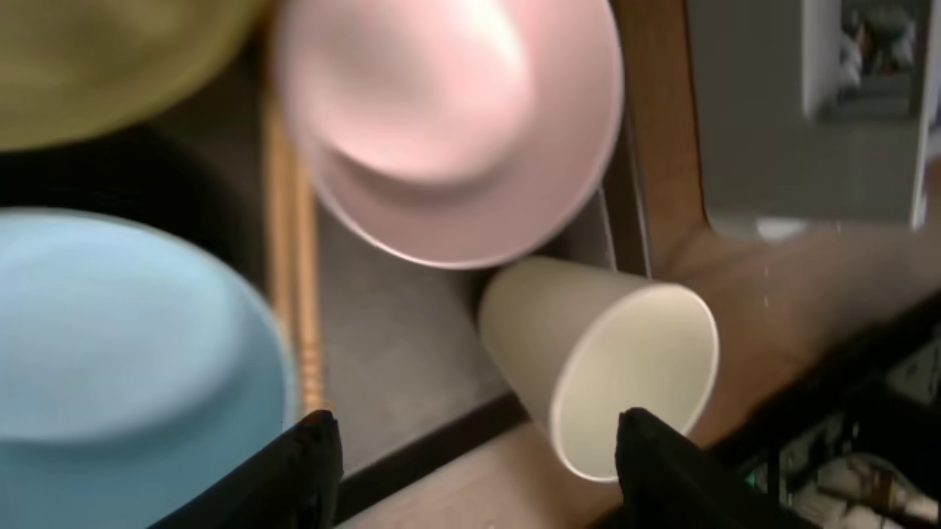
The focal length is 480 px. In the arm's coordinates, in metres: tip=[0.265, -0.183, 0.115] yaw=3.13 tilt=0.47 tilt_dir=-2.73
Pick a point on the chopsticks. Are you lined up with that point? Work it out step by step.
Chopsticks: at (287, 265)
Spot straight below the gripper: (349, 274)
Error right in the image ≈ -0.024 m
Error up in the image ≈ 0.008 m
Image right, in the arm's axes = (cos(yaw), sin(yaw)) = (cos(3.13), sin(3.13)) = (-1.000, 0.012)
Image up, in the arm's axes = (-sin(yaw), cos(yaw)) = (-0.012, -1.000)
Move = error right × image right + error up × image up = -0.024 × (-1.000, 0.012) + 0.008 × (-0.012, -1.000) = (0.024, -0.008) m
Goal = tip + move = (0.265, -0.183) + (0.024, -0.008) = (0.289, -0.191) m
Length of the move = √(0.024² + (-0.008)²) = 0.025 m
Lined up (within 0.02 m)? 0.025 ≥ 0.02, so no
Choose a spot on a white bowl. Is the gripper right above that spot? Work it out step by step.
White bowl: at (447, 119)
Spot straight below the gripper: (349, 274)
Error right in the image ≈ 0.044 m
Error up in the image ≈ 0.065 m
Image right, in the arm's axes = (cos(yaw), sin(yaw)) = (cos(3.13), sin(3.13)) = (-1.000, 0.012)
Image up, in the arm's axes = (-sin(yaw), cos(yaw)) = (-0.012, -1.000)
Move = error right × image right + error up × image up = 0.044 × (-1.000, 0.012) + 0.065 × (-0.012, -1.000) = (-0.045, -0.064) m
Goal = tip + move = (0.265, -0.183) + (-0.045, -0.064) = (0.220, -0.247) m
Length of the move = √((-0.045)² + (-0.064)²) = 0.078 m
Lined up (within 0.02 m)? 0.078 ≥ 0.02, so no
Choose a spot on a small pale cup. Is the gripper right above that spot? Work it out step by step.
Small pale cup: at (603, 366)
Spot straight below the gripper: (349, 274)
Error right in the image ≈ 0.098 m
Error up in the image ≈ -0.040 m
Image right, in the arm's axes = (cos(yaw), sin(yaw)) = (cos(3.13), sin(3.13)) = (-1.000, 0.012)
Image up, in the arm's axes = (-sin(yaw), cos(yaw)) = (-0.012, -1.000)
Move = error right × image right + error up × image up = 0.098 × (-1.000, 0.012) + (-0.040) × (-0.012, -1.000) = (-0.098, 0.041) m
Goal = tip + move = (0.265, -0.183) + (-0.098, 0.041) = (0.167, -0.142) m
Length of the move = √((-0.098)² + 0.041²) = 0.106 m
Lined up (within 0.02 m)? 0.106 ≥ 0.02, so no
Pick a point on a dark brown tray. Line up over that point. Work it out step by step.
Dark brown tray: at (381, 353)
Spot straight below the gripper: (349, 274)
Error right in the image ≈ 0.012 m
Error up in the image ≈ -0.039 m
Image right, in the arm's axes = (cos(yaw), sin(yaw)) = (cos(3.13), sin(3.13)) = (-1.000, 0.012)
Image up, in the arm's axes = (-sin(yaw), cos(yaw)) = (-0.012, -1.000)
Move = error right × image right + error up × image up = 0.012 × (-1.000, 0.012) + (-0.039) × (-0.012, -1.000) = (-0.012, 0.039) m
Goal = tip + move = (0.265, -0.183) + (-0.012, 0.039) = (0.253, -0.144) m
Length of the move = √((-0.012)² + 0.039²) = 0.041 m
Lined up before moving (within 0.02 m)? 0.041 ≥ 0.02, so no
